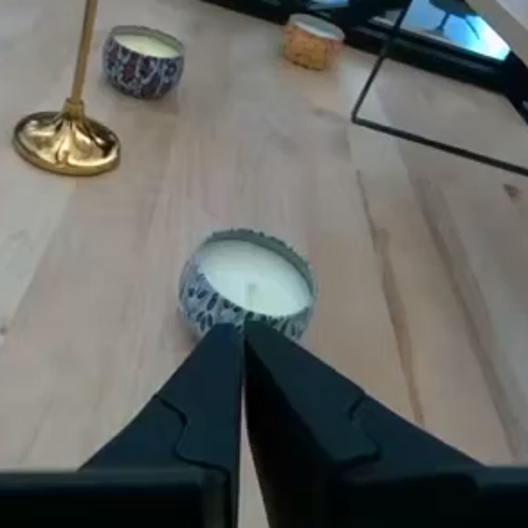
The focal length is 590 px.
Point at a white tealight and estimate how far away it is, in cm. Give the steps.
Pixel: (254, 278)
Edges: (205, 247), (303, 307)
Size in pixels = sqrt((303 - 205)^2 + (307 - 247)^2) = 115 px
Actual size: about 5.2 cm
Depth = focal length * actual size / size in pixels = 590 * 5.2 / 115 = 26.7 cm
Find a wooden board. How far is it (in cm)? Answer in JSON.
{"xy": [22, 260], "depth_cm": 28.2}
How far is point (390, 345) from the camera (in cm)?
30.2
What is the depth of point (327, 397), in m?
0.073
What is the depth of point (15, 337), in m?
0.247
